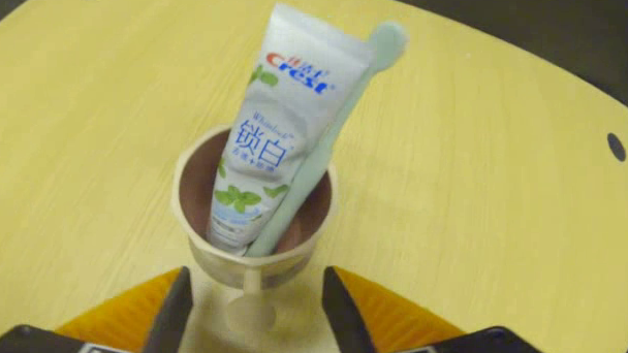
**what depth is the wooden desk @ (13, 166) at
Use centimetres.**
24.9

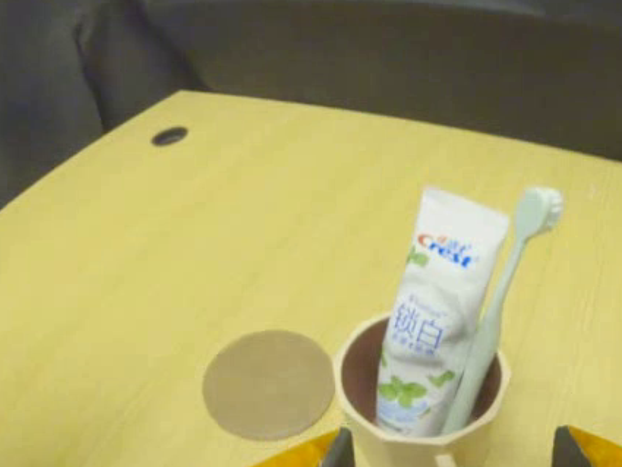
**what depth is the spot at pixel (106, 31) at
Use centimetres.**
81.3

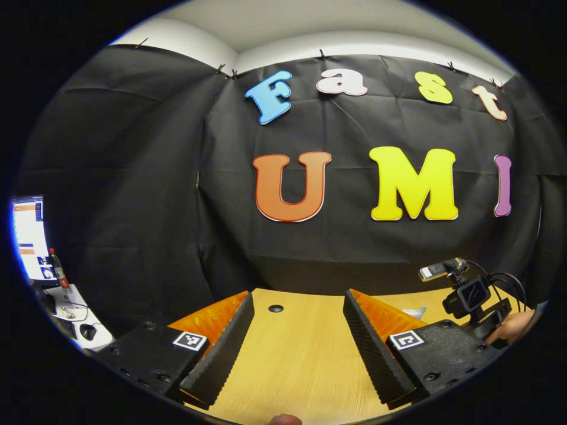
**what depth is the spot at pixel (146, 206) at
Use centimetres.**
53.0

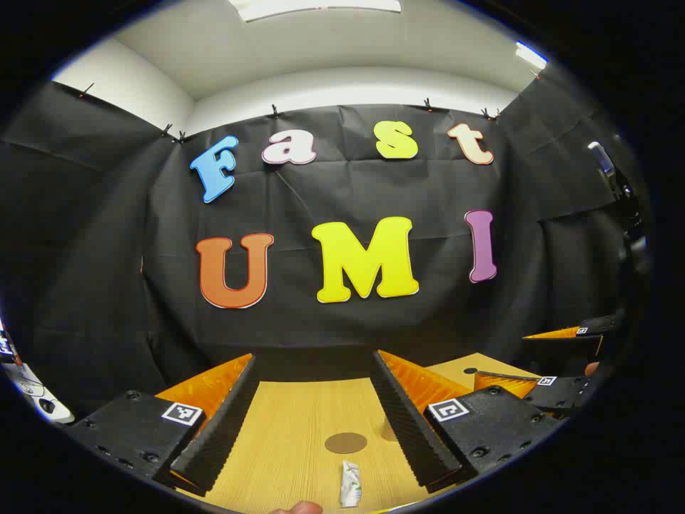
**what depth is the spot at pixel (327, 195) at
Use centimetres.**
74.7

